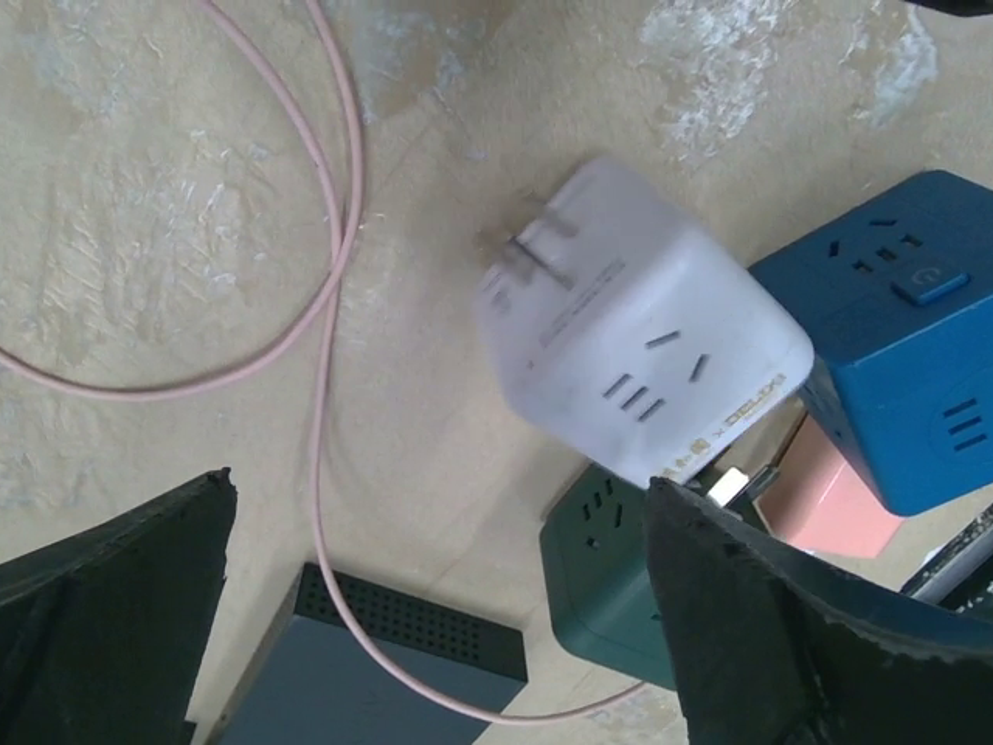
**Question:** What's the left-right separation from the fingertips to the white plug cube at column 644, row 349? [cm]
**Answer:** 4.5 centimetres right.

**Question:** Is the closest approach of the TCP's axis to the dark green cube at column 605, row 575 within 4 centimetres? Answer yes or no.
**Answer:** No.

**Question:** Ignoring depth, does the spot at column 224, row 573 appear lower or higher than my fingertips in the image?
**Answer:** Lower.

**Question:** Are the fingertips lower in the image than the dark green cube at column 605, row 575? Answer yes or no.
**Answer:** No.

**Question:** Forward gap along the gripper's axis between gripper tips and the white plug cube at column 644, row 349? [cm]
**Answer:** 2.1 centimetres.

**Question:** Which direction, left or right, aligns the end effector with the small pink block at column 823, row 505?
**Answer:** Right.

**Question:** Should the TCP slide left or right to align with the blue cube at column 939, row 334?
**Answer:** Right.

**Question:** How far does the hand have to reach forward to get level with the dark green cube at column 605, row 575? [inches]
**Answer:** 0.3 inches.

